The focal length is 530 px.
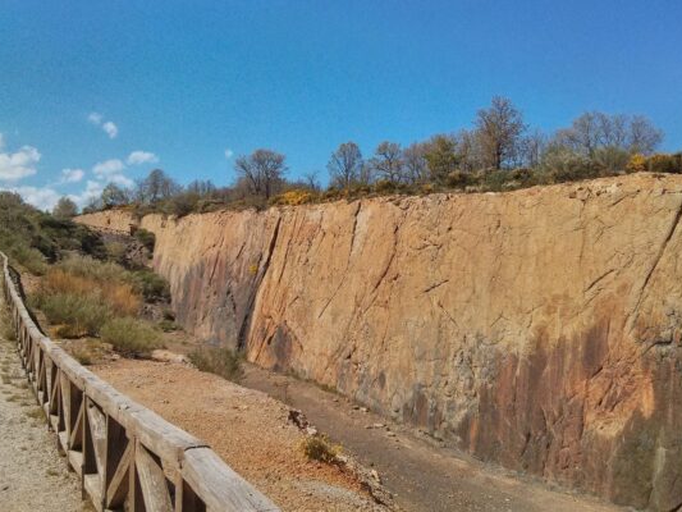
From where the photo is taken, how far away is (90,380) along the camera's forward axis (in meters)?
5.74

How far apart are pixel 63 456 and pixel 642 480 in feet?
39.3

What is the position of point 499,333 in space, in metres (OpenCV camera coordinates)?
(4.91, 2.39, 16.34)

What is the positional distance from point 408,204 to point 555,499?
1223cm

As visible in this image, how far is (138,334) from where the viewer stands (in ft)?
52.7

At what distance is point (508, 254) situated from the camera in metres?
17.0

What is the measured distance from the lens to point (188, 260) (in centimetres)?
3929

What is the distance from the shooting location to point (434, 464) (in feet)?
50.2

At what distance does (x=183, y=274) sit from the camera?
1561 inches

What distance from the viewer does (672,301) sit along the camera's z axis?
12.9m

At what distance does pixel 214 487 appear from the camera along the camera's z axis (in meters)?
2.98

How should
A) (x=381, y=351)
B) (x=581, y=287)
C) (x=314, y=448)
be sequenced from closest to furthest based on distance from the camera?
(x=314, y=448)
(x=581, y=287)
(x=381, y=351)

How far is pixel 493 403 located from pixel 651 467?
4.52m

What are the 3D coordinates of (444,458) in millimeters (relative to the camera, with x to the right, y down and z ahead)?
(3078, 6020, 15692)

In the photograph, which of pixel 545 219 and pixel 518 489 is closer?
pixel 518 489

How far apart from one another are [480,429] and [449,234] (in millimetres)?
6886

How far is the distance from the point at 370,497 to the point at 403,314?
1129 centimetres

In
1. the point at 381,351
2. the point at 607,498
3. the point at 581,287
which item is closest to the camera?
the point at 607,498

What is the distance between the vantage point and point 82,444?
6.06 metres

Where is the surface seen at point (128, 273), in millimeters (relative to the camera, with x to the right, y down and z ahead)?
(-14840, 1206, 37024)

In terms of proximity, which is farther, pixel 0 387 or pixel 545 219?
pixel 545 219

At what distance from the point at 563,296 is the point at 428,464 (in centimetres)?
620

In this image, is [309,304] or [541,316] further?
[309,304]
